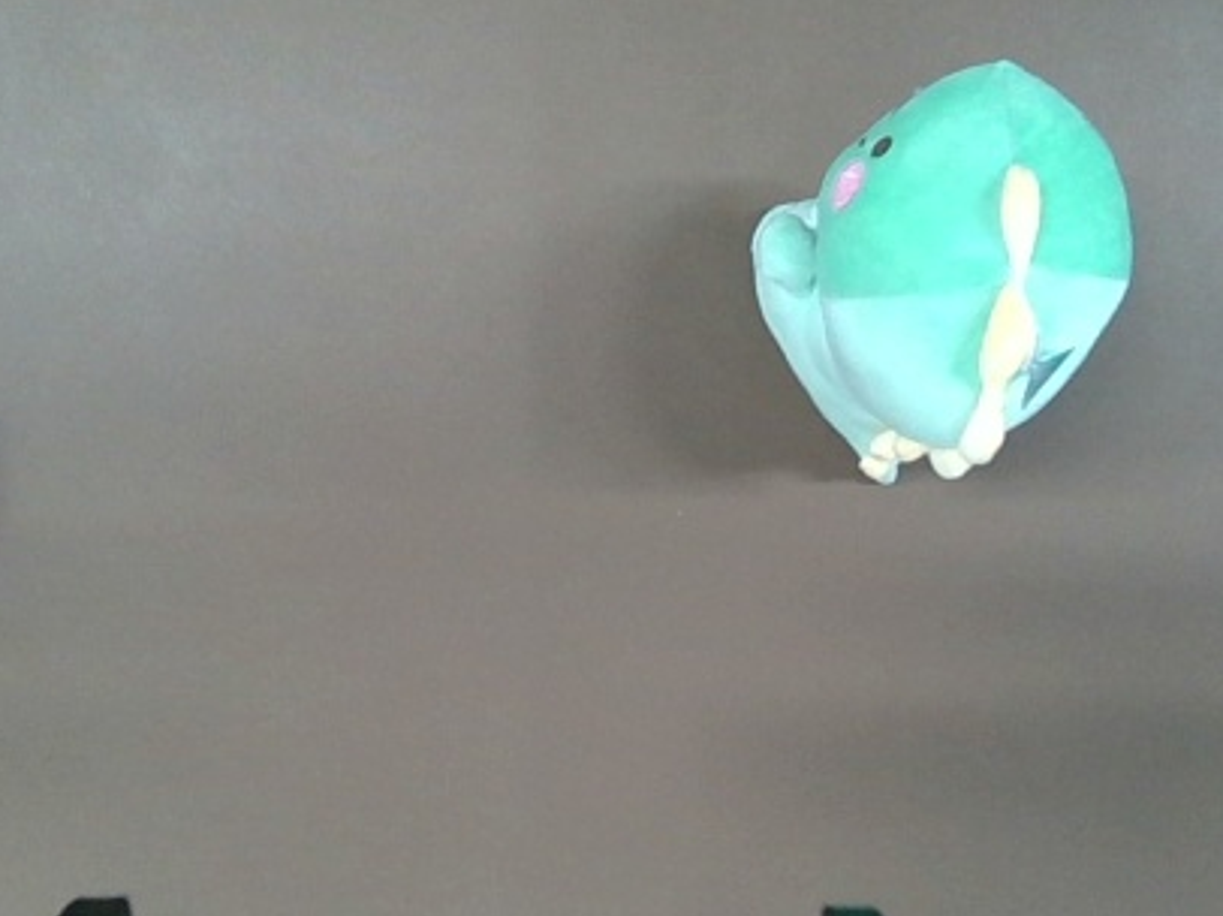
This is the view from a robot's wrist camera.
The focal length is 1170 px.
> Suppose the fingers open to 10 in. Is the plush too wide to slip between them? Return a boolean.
false
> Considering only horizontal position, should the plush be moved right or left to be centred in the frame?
left
